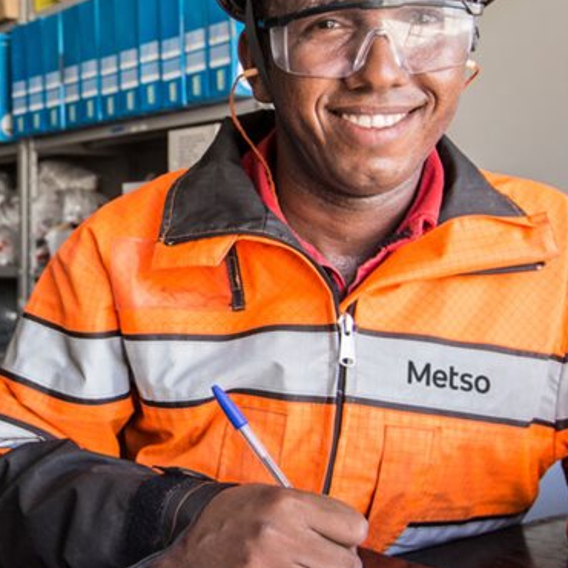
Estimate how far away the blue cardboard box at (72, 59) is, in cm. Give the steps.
Endpoints: (70, 7), (72, 128)
Physical size ≈ 35.8 cm
Size in pixels = √((72 − 70)² + (128 − 7)²) = 121 px
Focal length ≈ 950 px
Distance = focal length × physical size / size in pixels = 950 × 35.8 / 121 = 281.1 cm
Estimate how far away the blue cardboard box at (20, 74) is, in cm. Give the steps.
Endpoints: (17, 25), (21, 136)
Physical size ≈ 35.7 cm
Size in pixels = √((21 − 17)² + (136 − 25)²) = 111 px
Distance = focal length × physical size / size in pixels = 950 × 35.7 / 111 = 305.5 cm
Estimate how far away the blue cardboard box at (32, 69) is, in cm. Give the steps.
Endpoints: (32, 21), (38, 132)
Physical size ≈ 35.2 cm
Size in pixels = √((38 − 32)² + (132 − 21)²) = 111 px
Distance = focal length × physical size / size in pixels = 950 × 35.2 / 111 = 301.3 cm
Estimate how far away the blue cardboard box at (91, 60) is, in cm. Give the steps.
Endpoints: (89, 0), (91, 123)
Physical size ≈ 35.8 cm
Size in pixels = √((91 − 89)² + (123 − 0)²) = 123 px
Distance = focal length × physical size / size in pixels = 950 × 35.8 / 123 = 276.5 cm
